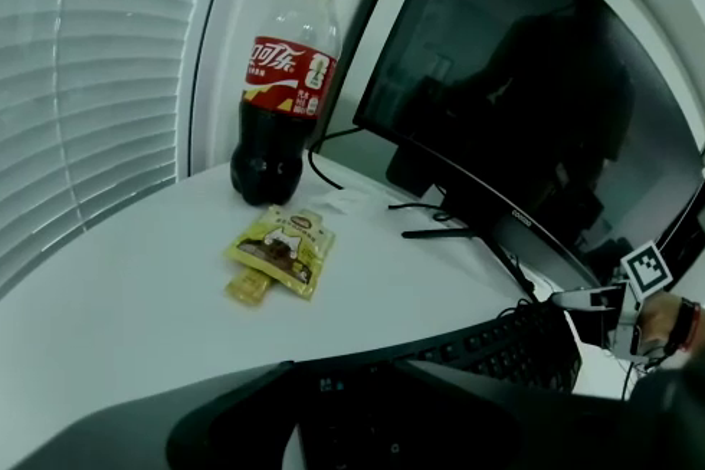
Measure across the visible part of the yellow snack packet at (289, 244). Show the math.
True size ≈ 7.4 cm
Edge pixels: (252, 225), (322, 262)
Size in the image = √((322 - 252)² + (262 - 225)²) = 79 px
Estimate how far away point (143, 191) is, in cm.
22.7
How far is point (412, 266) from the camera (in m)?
0.264
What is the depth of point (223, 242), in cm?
18.3
